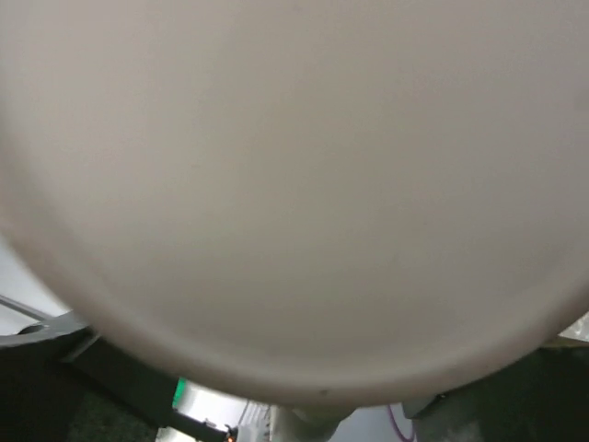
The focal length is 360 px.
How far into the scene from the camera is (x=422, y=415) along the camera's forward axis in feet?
0.293

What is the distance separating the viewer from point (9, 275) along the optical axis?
95.83 inches

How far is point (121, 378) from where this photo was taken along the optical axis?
8.1 cm

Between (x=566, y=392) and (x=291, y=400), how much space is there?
0.037m

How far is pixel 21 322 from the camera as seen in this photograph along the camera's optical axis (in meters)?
2.318

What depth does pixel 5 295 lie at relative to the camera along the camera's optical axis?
2366 mm

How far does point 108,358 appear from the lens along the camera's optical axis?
7.7 centimetres

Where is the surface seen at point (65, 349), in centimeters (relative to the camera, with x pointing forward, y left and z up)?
(6.2, 4.1, -2.3)

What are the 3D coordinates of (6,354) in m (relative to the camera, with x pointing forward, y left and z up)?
(0.051, 0.042, -0.019)

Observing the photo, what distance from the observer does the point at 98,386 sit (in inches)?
2.86

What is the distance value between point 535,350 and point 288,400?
3.5 cm

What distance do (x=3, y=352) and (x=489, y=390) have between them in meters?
0.074

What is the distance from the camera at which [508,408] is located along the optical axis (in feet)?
0.186

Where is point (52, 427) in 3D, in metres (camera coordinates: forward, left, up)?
(0.064, 0.045, -0.037)

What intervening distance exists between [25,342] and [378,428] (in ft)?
2.394

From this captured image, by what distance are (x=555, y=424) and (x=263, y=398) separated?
4.0cm

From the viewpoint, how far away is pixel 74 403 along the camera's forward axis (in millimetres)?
66
